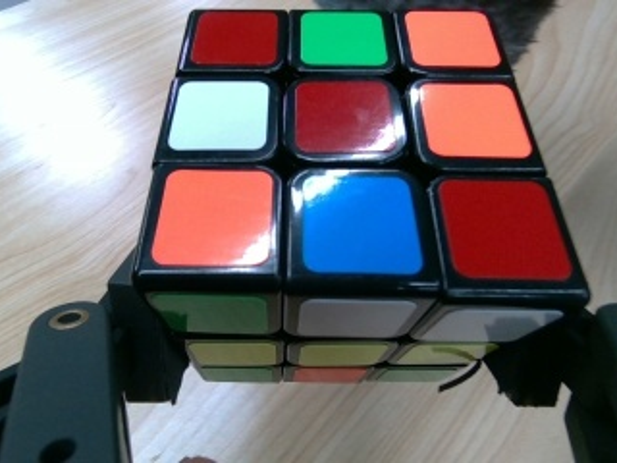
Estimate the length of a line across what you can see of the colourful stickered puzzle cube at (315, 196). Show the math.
Real span ≈ 6.7 cm
Edge pixels: (149, 196), (556, 196)
Apparent span = 556 − 149 = 407 px
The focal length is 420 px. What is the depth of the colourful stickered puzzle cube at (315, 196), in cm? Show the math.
Depth = focal length × real span ÷ apparent span = 420 × 6.7 ÷ 407 = 6.9 cm
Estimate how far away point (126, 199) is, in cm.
22.1
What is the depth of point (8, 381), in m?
0.069
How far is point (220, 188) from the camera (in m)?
0.069
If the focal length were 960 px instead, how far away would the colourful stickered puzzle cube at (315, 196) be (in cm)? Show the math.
Depth = focal length × real span ÷ apparent span = 960 × 6.7 ÷ 407 = 15.8 cm
